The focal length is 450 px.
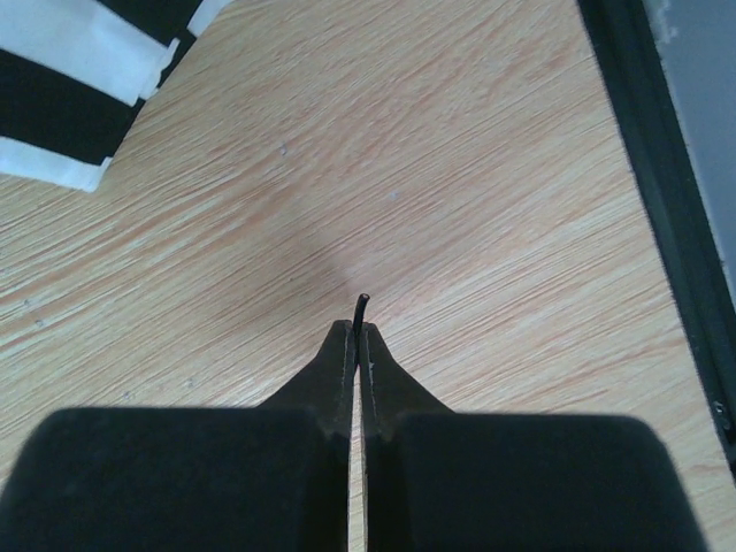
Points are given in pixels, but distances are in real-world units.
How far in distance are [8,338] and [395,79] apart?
0.149 m

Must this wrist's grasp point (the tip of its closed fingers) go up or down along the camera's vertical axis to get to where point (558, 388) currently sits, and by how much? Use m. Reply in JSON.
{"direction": "down", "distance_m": 0.028}

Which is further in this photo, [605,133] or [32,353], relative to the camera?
[605,133]

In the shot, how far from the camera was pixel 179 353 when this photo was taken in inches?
6.00

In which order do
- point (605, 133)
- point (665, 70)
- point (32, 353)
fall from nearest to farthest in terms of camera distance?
1. point (32, 353)
2. point (605, 133)
3. point (665, 70)

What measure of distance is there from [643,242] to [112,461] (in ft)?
0.670

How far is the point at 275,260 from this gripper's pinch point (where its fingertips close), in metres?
0.036

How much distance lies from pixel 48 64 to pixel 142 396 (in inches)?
4.01

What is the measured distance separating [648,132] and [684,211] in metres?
0.047

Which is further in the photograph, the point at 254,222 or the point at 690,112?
the point at 690,112

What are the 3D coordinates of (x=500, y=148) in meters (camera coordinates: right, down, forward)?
(0.047, -0.047, 0.164)

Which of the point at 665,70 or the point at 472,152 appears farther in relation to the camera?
the point at 665,70

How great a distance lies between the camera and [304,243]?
155mm

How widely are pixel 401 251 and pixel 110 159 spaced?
0.096 metres

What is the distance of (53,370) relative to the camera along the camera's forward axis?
14.5 centimetres

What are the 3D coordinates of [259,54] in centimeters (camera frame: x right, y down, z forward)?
(-3.5, -7.0, 14.0)

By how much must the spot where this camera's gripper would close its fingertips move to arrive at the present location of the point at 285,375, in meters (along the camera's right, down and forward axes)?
(-0.025, 0.017, 0.013)

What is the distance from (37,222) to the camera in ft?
0.445

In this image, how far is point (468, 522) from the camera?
0.097ft

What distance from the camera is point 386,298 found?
0.542ft

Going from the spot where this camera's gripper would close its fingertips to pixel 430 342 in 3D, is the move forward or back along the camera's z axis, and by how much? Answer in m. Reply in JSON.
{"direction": "forward", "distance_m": 0.023}

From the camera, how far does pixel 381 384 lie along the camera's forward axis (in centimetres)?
9.2

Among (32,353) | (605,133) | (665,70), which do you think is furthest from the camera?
(665,70)

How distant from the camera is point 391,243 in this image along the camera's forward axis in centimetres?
16.2

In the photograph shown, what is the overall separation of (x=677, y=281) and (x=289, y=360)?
173 millimetres

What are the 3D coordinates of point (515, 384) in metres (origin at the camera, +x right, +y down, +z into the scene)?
(0.059, 0.043, 0.185)

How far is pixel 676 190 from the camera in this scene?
20.4cm
